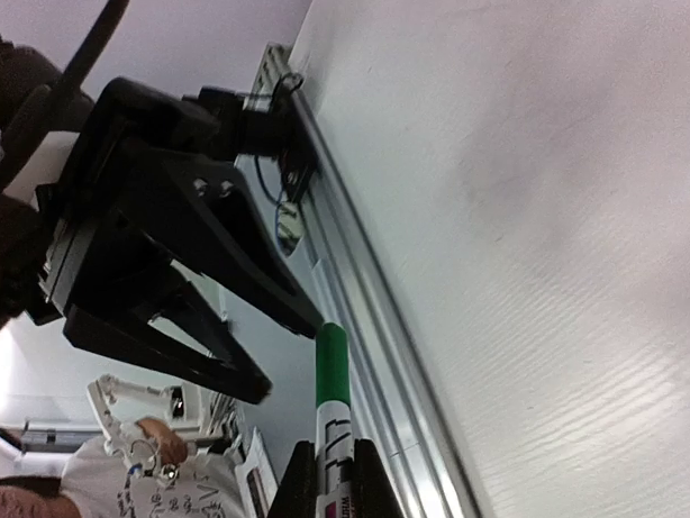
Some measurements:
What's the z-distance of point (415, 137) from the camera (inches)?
The camera is 11.5 inches from point (415, 137).
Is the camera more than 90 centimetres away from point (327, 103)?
No.
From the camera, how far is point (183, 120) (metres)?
Point (183, 120) sits about 0.111 metres away.
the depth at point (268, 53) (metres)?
0.564 metres.
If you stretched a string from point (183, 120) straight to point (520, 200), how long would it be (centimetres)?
Close to 18.0 centimetres.
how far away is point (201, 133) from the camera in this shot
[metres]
0.127 metres from the camera.
